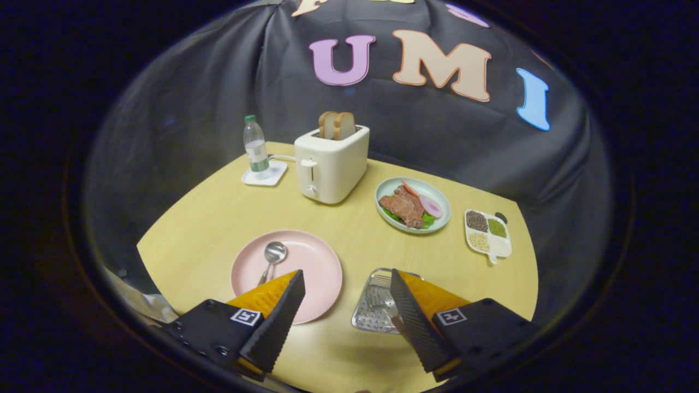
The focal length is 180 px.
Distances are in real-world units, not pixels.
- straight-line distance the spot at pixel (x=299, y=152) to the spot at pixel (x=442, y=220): 38 centimeters
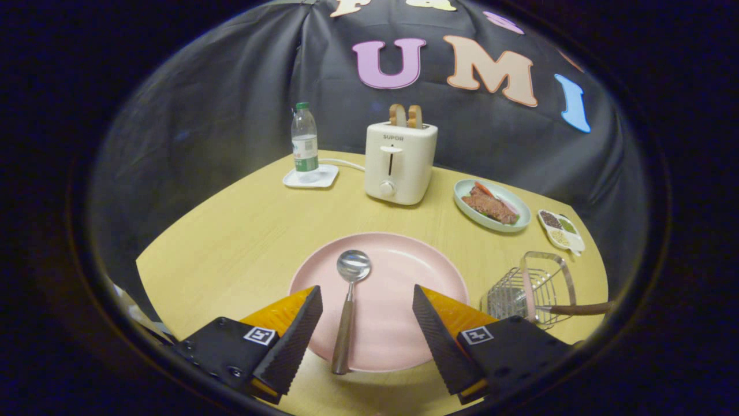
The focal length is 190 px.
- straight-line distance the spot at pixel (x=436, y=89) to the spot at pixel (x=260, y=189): 65 centimeters
